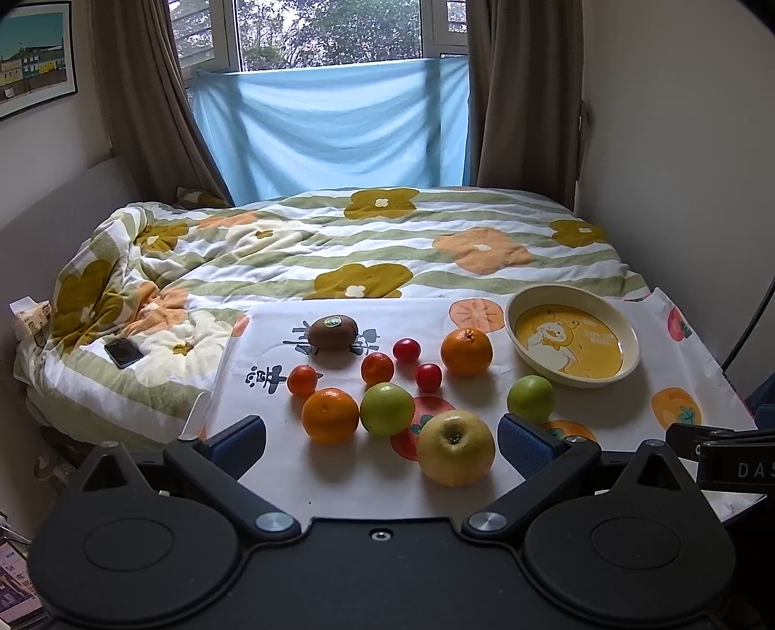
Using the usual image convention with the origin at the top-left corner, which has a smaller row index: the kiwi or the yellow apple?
the kiwi
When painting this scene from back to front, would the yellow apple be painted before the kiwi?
no
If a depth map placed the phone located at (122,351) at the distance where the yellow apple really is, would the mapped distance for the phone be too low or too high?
too low
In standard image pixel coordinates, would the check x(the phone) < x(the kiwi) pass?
yes
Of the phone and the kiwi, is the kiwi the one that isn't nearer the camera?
no
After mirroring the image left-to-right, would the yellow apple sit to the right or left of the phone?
left
